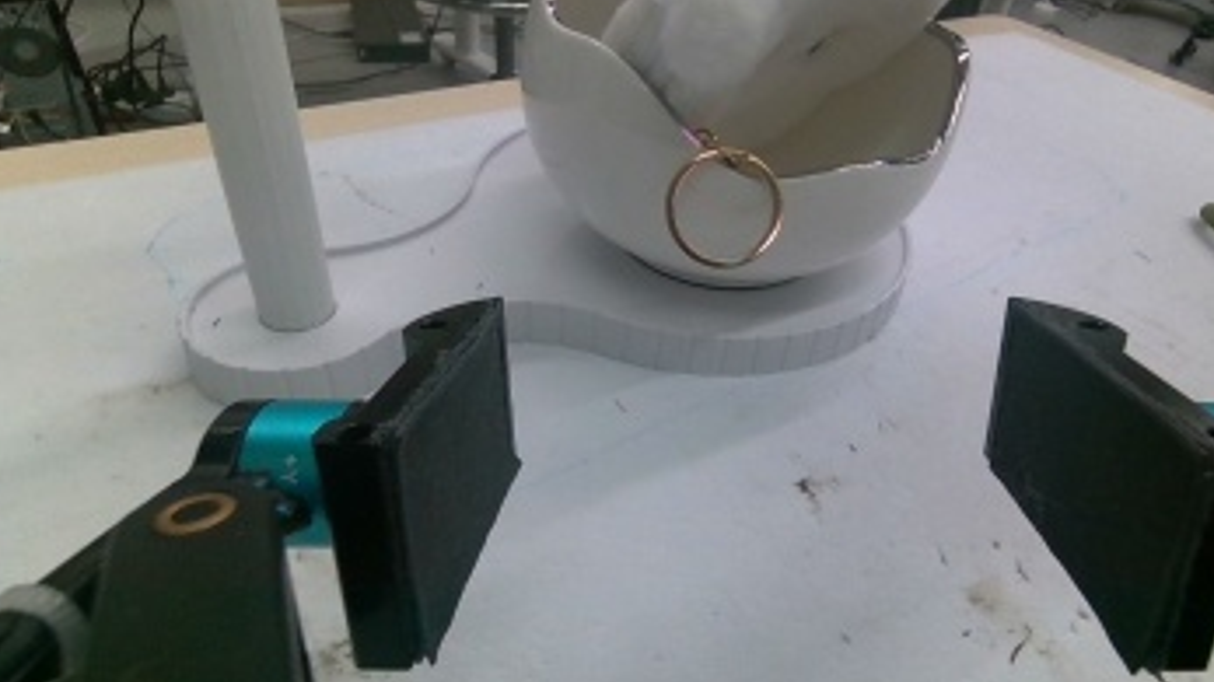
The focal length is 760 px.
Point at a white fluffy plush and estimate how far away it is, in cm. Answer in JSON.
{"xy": [771, 8], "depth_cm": 16.7}
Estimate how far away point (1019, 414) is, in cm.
11.0
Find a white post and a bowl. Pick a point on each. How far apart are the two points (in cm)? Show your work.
White post: pixel (246, 89), depth ≈ 17.1 cm
Bowl: pixel (739, 211), depth ≈ 19.8 cm
Difference across the image ≈ 11.6 cm
Depth difference = 19.8 − 17.1 = 2.7 cm
Total distance = √(difference across the image² + depth difference²) = √(11.6² + 2.7²) = 11.9 cm
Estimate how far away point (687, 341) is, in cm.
23.3
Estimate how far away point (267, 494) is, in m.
0.069
